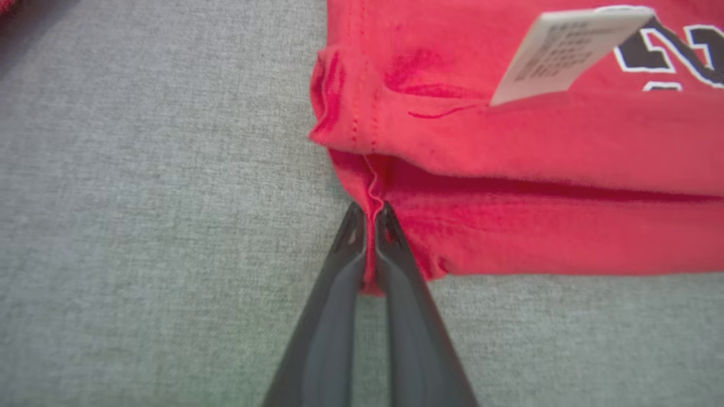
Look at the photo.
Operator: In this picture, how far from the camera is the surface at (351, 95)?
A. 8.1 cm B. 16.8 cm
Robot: A
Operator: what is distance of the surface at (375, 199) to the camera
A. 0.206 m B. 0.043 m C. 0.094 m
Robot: C
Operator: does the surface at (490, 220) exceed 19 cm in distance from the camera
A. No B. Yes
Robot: A
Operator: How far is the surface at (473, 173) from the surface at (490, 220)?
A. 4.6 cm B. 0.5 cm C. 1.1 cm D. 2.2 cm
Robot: D
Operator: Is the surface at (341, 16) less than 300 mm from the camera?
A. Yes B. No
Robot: A
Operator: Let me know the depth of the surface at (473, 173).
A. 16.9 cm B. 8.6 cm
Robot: B
